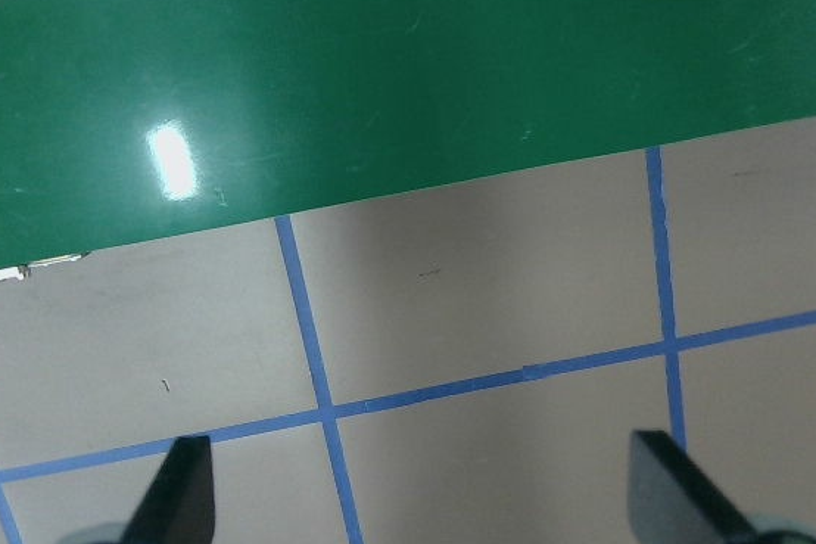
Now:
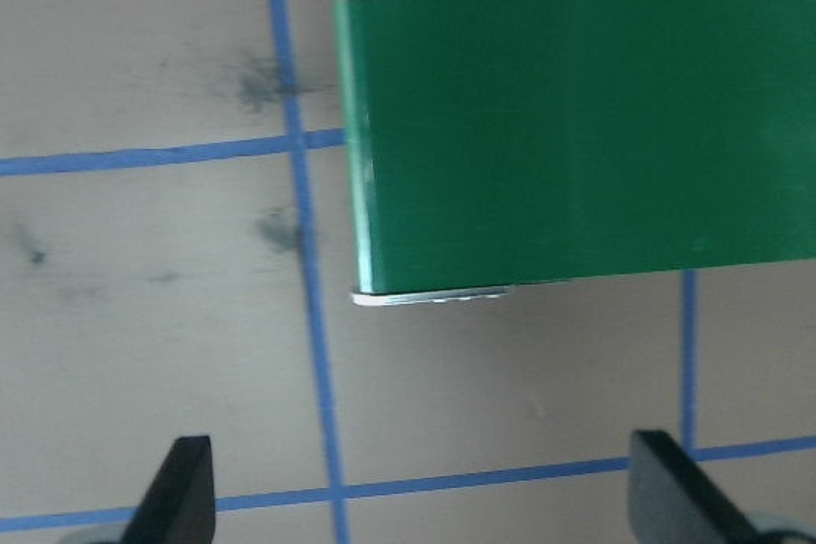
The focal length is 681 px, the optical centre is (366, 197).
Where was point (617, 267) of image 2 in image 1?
[128, 237]
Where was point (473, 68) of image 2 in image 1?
out of view
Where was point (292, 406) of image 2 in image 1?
out of view
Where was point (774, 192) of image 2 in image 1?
[270, 146]
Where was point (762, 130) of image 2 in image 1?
[241, 86]
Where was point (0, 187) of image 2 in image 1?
out of view
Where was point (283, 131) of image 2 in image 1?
out of view
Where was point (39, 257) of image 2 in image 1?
out of view
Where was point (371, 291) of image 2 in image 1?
out of view
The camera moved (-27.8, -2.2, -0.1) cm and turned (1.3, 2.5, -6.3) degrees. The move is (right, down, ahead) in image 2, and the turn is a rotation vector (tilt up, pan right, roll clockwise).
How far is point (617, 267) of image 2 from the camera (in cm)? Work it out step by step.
Same point in image 1: (128, 237)
Lens distortion: small
With the camera's turn undone = (128, 237) rotated by (-1.3, -2.5, 6.3) degrees = (90, 225)
Disparity in x = 90 - 617 = -527 px
Pixels from centre = 90 - 366 = -276 px
Depth = (focal length × move right - pixels from centre × move ahead) / disparity = (681 × (-27.8) - (-276) × (-0.1)) / (-527) = (-18931.8 - 27.6) / (-527) = -18959.4 / (-527) = 36.0 cm
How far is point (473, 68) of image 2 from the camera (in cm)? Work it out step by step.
Same point in image 1: out of view, so can't triangulate
Depth ≈ 33.4 cm
